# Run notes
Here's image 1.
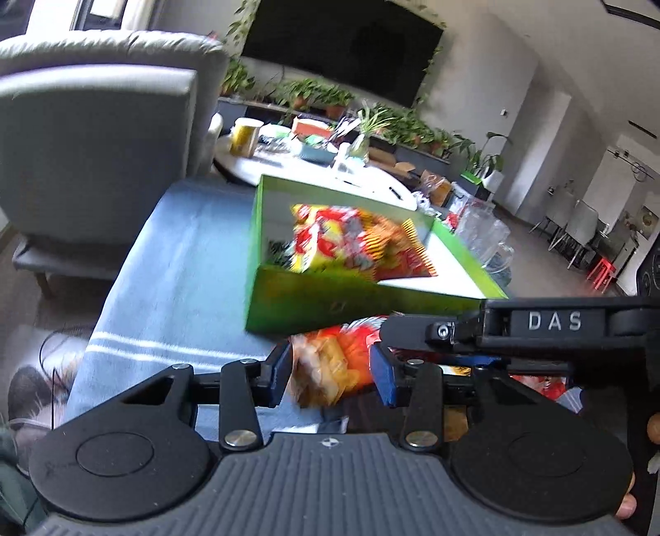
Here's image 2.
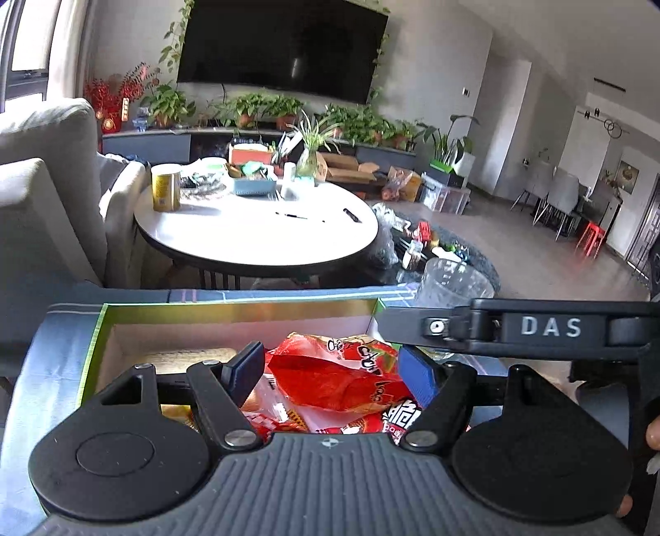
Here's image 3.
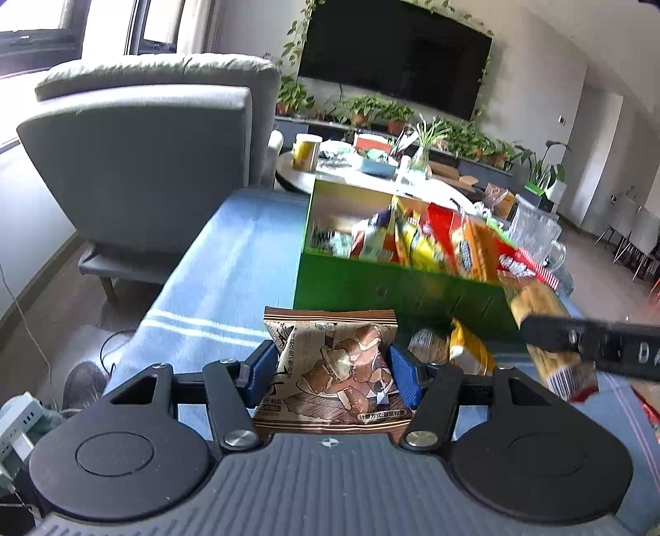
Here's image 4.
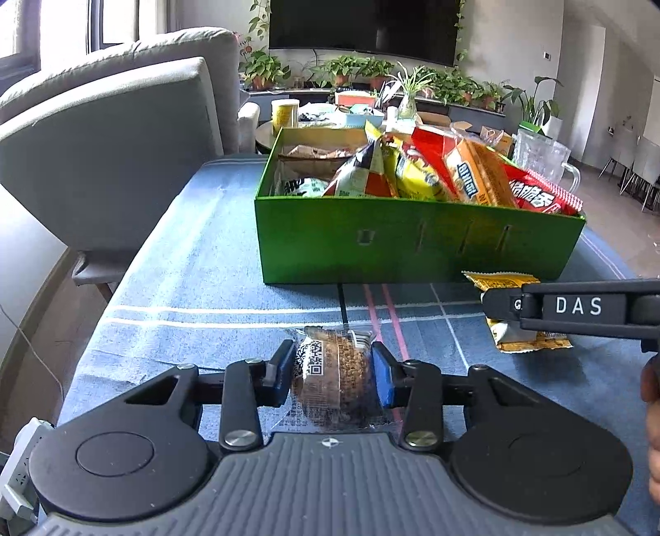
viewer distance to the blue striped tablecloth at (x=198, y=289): 0.6 feet
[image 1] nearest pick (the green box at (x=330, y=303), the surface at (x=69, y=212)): the green box at (x=330, y=303)
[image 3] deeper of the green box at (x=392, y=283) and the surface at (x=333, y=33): the surface at (x=333, y=33)
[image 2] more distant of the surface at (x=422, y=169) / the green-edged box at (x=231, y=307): the surface at (x=422, y=169)
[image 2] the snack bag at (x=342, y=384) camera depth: 0.6 feet
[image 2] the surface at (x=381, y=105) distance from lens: 7.4 feet
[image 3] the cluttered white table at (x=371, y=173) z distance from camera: 3.3 feet
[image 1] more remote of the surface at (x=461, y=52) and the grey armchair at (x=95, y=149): the surface at (x=461, y=52)
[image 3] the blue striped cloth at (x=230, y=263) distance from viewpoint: 1.0 feet
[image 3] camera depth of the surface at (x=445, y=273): 0.7 feet
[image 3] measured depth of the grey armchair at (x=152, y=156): 1.5 feet
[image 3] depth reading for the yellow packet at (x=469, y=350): 0.7 feet
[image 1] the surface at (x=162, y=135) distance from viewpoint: 1.2 feet
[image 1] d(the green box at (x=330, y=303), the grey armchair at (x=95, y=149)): 1.5 feet
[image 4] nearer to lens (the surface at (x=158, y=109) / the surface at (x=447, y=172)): the surface at (x=447, y=172)
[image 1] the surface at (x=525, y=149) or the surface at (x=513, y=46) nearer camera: the surface at (x=513, y=46)
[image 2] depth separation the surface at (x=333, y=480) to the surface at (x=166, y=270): 3.2 feet
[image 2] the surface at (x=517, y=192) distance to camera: 11.8 feet
